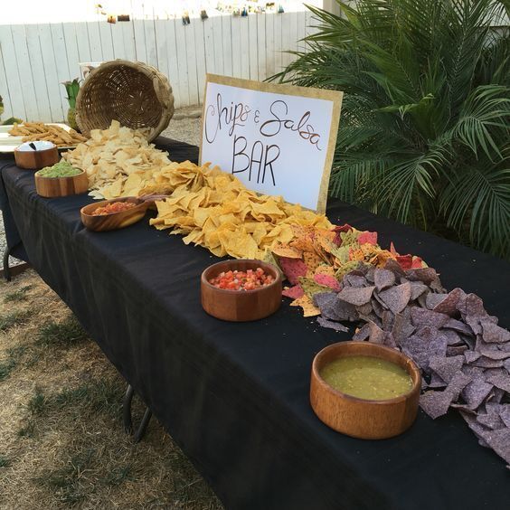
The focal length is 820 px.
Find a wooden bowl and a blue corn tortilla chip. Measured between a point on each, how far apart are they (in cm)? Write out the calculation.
Wooden bowl: pixel (363, 409), depth ≈ 118.3 cm
Blue corn tortilla chip: pixel (425, 346), depth ≈ 132.8 cm
Gap in the image plane ≈ 14.0 cm
Depth gap = 132.8 - 118.3 = 14.5 cm
Straight-line distance = sqrt(gap in the image plane^2 + depth gap^2) = sqrt(14.0^2 + 14.5^2) = 20.2 cm
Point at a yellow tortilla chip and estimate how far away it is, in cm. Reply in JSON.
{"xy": [306, 306], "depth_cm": 149.3}
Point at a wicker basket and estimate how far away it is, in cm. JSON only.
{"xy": [125, 98], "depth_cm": 278.1}
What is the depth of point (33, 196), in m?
2.227
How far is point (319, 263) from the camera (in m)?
1.584
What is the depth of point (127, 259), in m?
1.747
